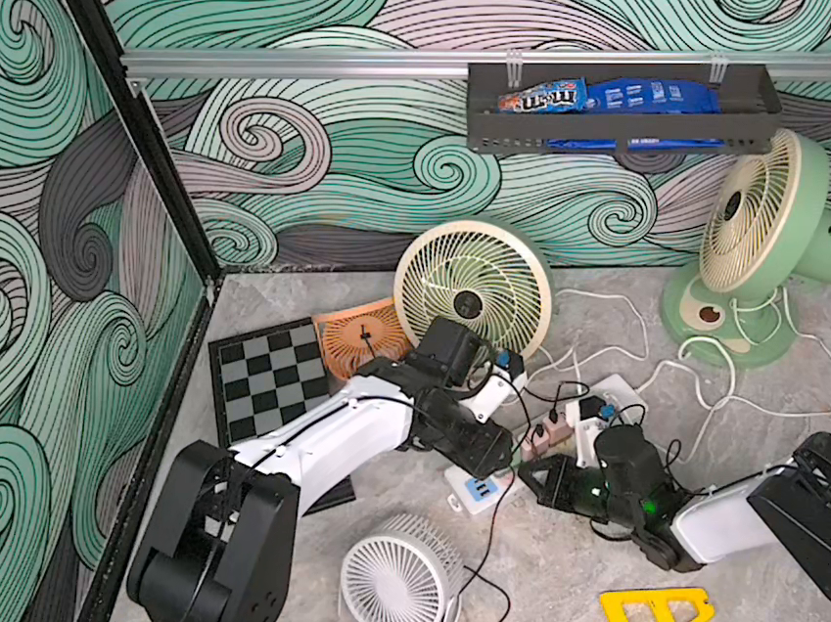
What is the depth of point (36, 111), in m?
0.843
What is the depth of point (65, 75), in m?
0.894
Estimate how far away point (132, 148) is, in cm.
104.5
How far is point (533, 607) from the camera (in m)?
0.869
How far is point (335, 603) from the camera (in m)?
0.833
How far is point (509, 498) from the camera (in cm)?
94.3
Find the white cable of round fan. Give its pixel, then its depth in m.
(575, 359), 1.098 m
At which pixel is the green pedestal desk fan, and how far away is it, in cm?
(769, 234), 88.0 cm
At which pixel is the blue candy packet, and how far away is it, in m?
(623, 94), 0.932 m
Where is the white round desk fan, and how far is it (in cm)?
(397, 585), 78.7 cm
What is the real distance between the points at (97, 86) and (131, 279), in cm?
26.6
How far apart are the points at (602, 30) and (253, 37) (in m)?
0.471
